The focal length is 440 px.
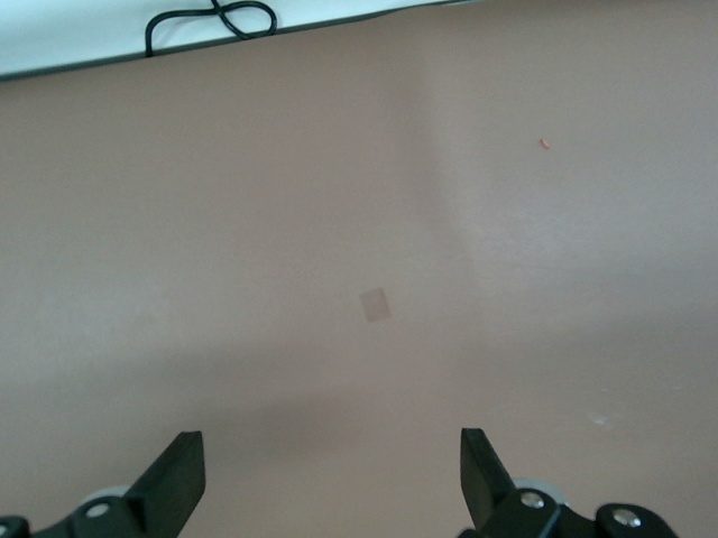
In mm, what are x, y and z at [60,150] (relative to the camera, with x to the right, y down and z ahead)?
(-299, -122, 426)

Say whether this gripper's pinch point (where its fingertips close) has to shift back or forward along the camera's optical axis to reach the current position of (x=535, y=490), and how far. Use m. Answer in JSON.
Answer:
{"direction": "back", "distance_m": 0.058}

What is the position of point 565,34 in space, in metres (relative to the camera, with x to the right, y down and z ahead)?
(0.206, -0.243, 0.436)

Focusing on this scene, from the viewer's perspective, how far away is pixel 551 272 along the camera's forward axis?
427 millimetres

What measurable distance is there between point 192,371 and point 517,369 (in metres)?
0.32

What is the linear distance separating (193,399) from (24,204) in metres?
0.26

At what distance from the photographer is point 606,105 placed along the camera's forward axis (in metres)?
0.43

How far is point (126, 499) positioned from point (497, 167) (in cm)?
40.7

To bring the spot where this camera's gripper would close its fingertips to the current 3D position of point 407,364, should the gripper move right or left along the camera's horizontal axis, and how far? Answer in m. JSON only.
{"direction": "right", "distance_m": 0.054}

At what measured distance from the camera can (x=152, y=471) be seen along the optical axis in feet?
0.40

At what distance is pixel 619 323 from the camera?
1.396 feet

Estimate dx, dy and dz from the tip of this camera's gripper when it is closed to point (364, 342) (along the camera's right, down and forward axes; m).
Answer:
(0.012, 0.004, 0.258)

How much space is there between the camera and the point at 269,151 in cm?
42.8

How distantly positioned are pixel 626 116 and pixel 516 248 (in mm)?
176

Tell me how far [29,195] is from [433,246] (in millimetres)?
400

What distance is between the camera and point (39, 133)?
0.43 metres

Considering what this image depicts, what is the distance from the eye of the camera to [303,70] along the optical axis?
432 mm

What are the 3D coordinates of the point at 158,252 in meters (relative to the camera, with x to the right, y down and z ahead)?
(-0.199, -0.021, 0.424)

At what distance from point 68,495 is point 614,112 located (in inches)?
25.75

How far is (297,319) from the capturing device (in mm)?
423

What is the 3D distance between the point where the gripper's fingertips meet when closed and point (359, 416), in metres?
0.27

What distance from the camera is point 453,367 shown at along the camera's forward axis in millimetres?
422
